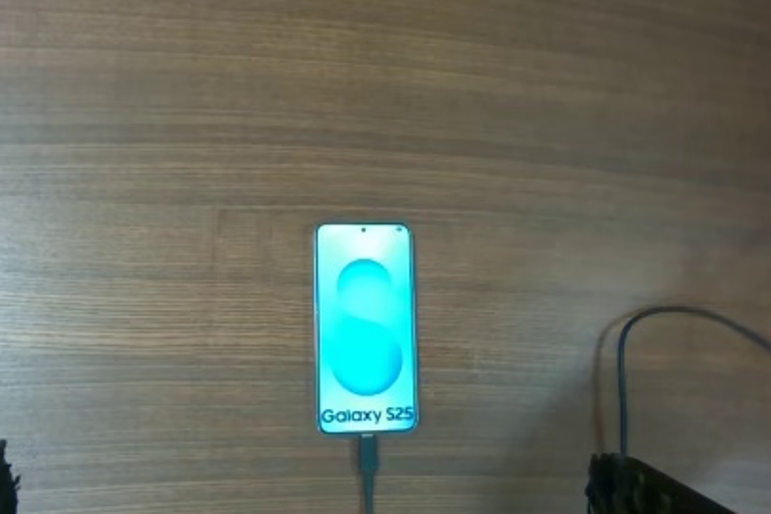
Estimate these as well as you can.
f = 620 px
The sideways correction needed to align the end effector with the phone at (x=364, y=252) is 36 mm to the right.
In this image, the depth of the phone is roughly 437 mm.
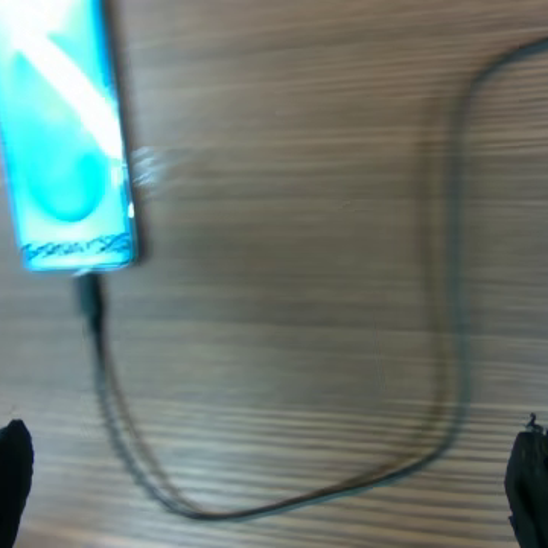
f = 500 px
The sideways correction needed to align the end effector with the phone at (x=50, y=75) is 113 mm to the left.
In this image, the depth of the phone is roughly 250 mm.
